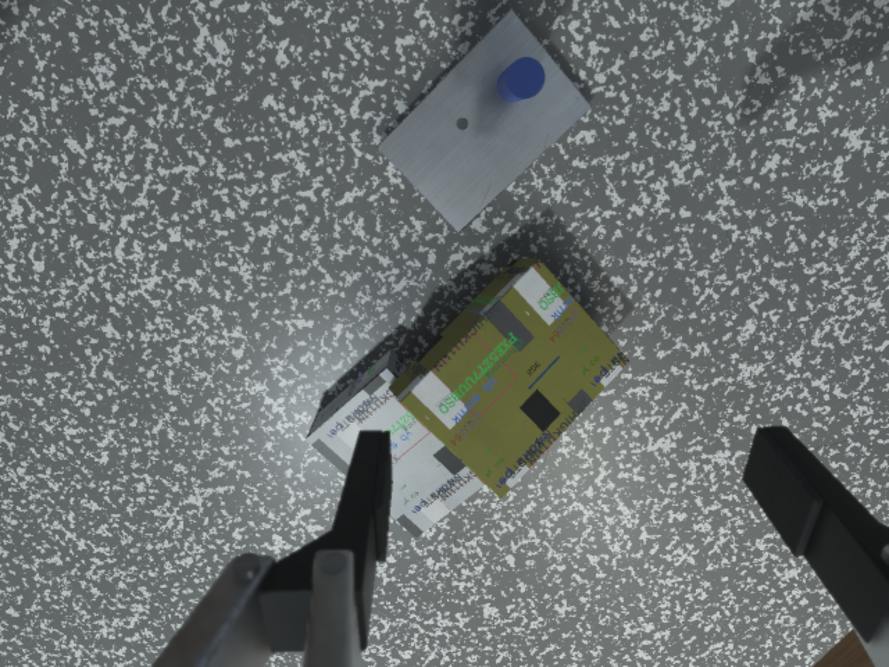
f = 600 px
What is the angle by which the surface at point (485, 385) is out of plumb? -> around 71°
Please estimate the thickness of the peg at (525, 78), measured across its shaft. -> around 0.013 metres
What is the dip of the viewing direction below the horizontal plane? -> around 71°
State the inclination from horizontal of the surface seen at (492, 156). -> around 0°
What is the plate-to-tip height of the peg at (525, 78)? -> around 0.039 metres
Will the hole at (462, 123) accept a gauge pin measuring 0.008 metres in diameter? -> no
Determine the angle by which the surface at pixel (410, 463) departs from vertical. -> around 90°
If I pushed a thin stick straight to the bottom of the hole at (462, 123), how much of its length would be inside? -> around 0.007 metres
